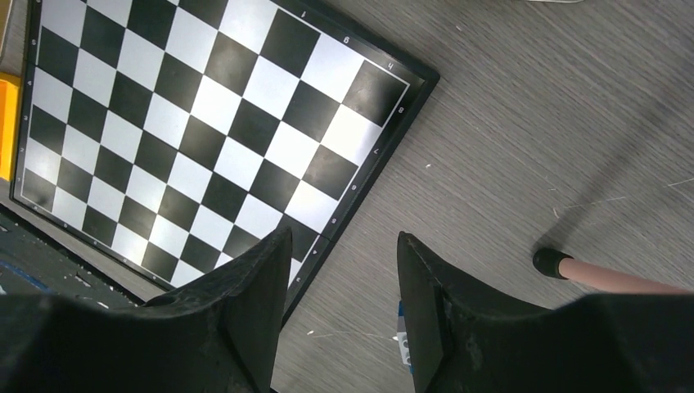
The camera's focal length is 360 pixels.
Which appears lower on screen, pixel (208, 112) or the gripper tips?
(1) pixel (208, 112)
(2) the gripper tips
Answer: 2
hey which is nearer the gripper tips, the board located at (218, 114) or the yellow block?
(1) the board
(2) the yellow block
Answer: 1
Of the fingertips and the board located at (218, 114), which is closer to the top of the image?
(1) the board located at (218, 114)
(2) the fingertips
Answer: 1
